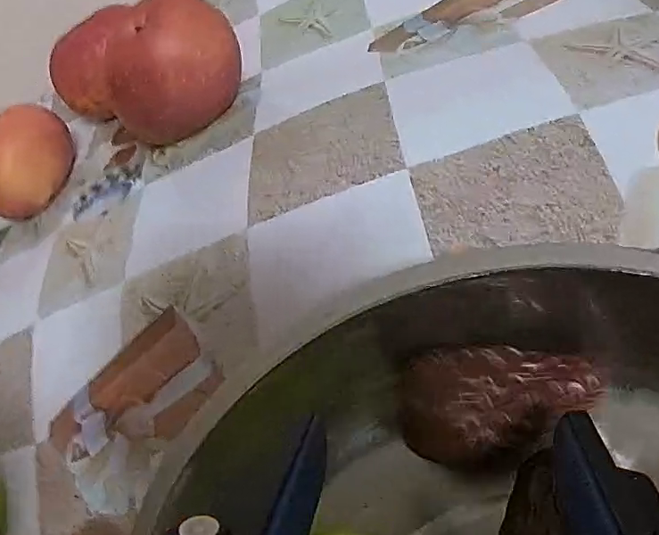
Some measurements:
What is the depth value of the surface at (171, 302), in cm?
21.7 centimeters.
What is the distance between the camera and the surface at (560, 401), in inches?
5.2 inches.
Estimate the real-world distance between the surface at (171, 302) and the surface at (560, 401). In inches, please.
6.0 inches.
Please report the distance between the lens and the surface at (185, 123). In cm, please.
26.5 centimeters.
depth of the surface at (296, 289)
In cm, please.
19.4 centimeters.
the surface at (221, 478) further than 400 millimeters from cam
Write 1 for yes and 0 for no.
0
